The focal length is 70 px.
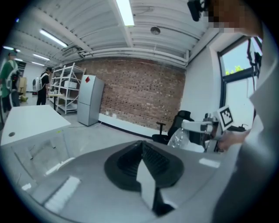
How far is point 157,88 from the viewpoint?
184.9cm

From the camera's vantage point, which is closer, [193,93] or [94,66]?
[193,93]

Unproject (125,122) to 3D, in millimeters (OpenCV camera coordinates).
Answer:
(-485, 404, 2018)

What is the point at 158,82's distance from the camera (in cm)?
182.9

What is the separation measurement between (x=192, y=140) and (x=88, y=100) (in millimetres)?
2083

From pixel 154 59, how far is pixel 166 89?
0.981 metres

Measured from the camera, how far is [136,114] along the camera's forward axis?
197.5 cm

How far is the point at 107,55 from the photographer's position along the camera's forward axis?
5.632 feet

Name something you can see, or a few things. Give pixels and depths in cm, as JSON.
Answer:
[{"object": "bottle", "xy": [177, 138], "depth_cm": 18.1}]

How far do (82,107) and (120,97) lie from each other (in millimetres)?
1169

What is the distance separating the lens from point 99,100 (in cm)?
193.5

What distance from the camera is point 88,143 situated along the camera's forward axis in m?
1.028

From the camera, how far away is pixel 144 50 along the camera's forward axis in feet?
4.522

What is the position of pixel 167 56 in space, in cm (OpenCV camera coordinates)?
(72.8, -141.8, 139.6)

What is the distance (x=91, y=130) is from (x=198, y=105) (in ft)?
8.520

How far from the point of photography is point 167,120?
188.2 cm

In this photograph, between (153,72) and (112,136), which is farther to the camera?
(153,72)

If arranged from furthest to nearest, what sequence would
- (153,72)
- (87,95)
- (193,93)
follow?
(153,72) → (87,95) → (193,93)
